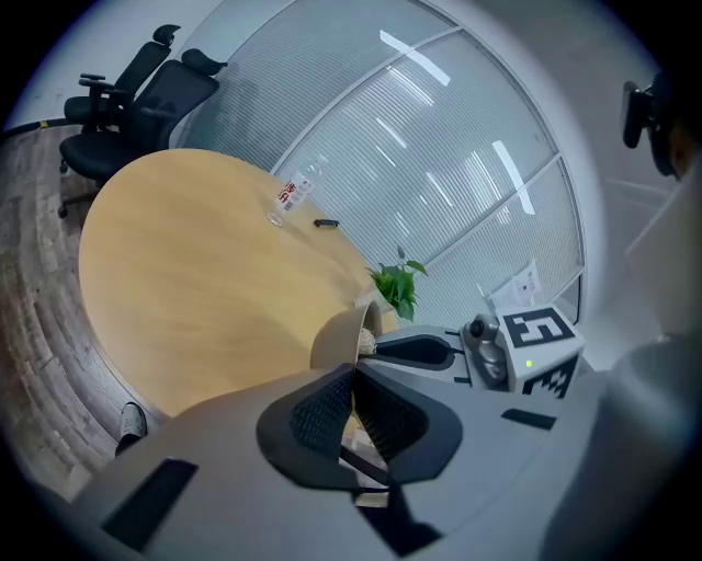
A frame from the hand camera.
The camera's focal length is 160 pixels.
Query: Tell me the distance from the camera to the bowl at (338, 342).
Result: 4.8 in
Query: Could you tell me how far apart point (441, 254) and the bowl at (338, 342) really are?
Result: 40.8 in
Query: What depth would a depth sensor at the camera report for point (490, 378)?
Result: 3.7 in
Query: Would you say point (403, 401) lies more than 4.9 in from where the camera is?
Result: no
